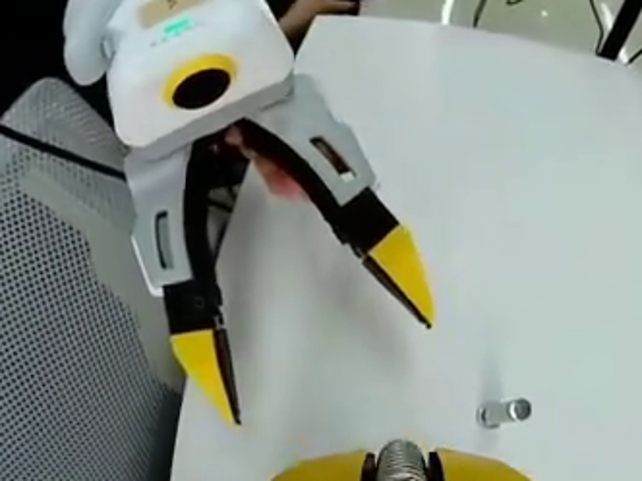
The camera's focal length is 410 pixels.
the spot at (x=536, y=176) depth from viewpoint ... 0.29m
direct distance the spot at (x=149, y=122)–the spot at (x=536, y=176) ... 0.28m
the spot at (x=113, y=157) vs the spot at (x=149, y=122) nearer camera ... The spot at (x=149, y=122)
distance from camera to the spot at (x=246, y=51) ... 0.13m
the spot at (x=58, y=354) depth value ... 0.19m
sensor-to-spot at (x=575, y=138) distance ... 0.31m
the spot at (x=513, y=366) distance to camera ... 0.23m
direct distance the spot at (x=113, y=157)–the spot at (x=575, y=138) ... 0.36m
